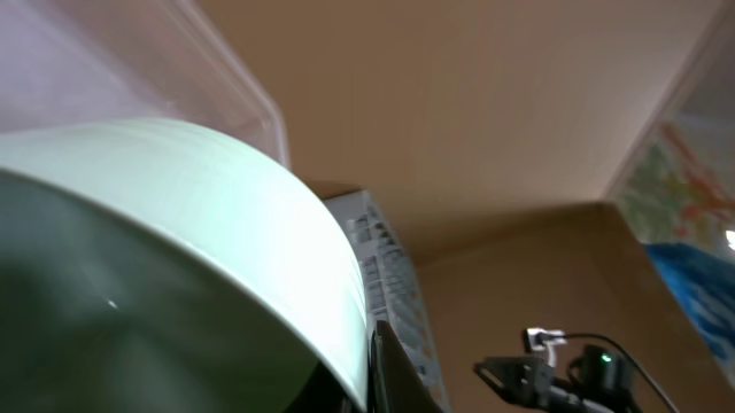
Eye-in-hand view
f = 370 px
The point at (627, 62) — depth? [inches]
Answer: 25.3 inches
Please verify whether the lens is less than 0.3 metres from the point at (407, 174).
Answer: no
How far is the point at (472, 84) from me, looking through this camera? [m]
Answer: 0.617 metres
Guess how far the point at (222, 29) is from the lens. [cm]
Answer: 45.6 centimetres
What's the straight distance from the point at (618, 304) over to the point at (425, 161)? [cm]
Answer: 73.4 centimetres
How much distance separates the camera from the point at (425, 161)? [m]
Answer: 0.786 metres
